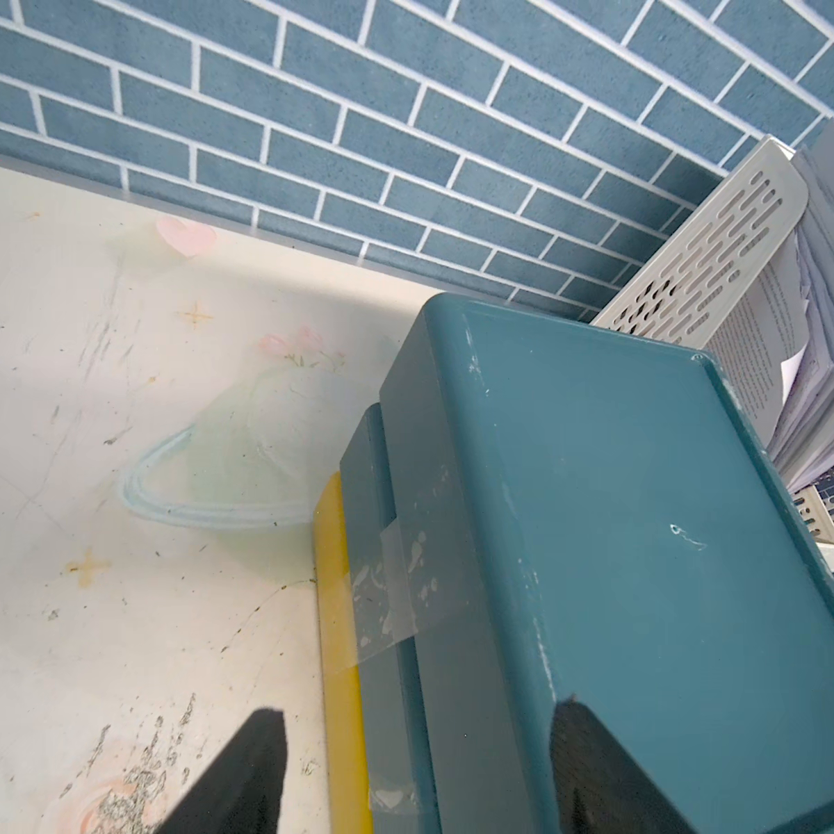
Estimate the left/right move needed to align the gripper with the yellow strip. Report lengths in centimeters. Answer: 4.2 centimeters to the left
How much more must the gripper move forward for its fingers to be level with the yellow strip (centimeters)? Answer: 10.2 centimeters
Determine, in the wrist camera frame, whether the TCP must shift up or down to point straight at the yellow strip. Answer: Down
